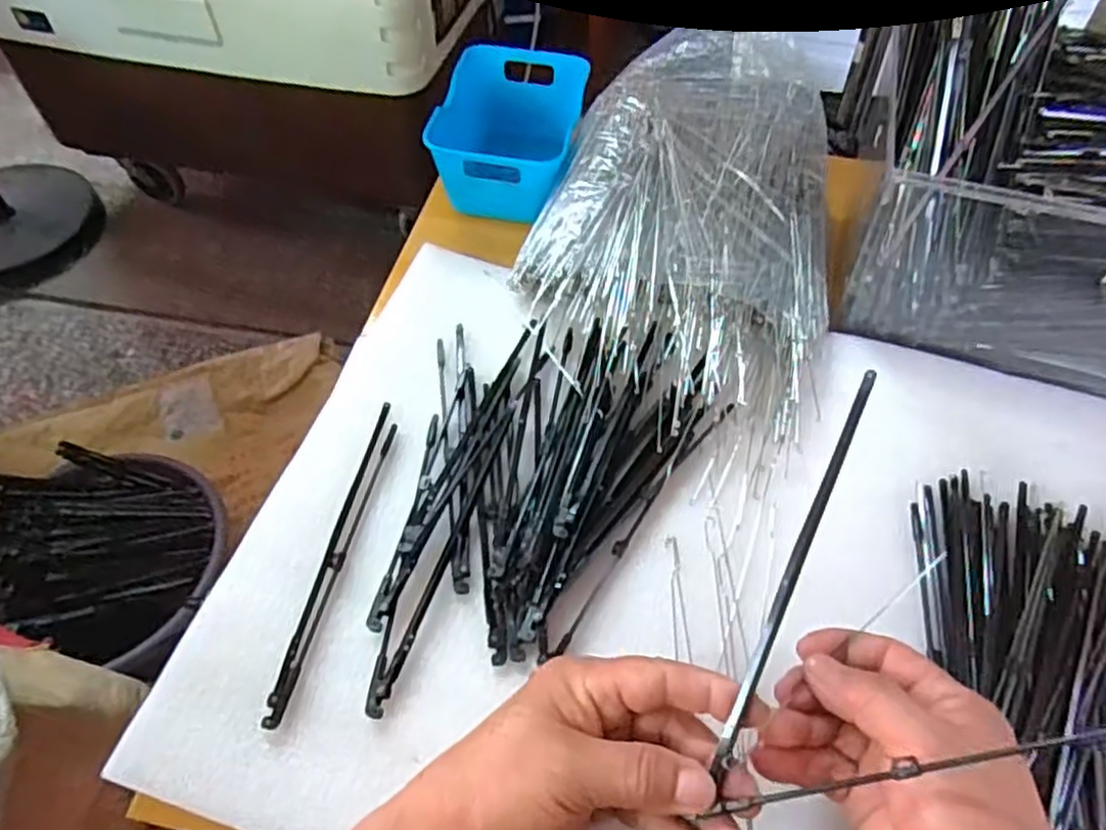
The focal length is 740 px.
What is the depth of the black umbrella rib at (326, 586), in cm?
39.5
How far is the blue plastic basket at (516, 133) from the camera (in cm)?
59.1
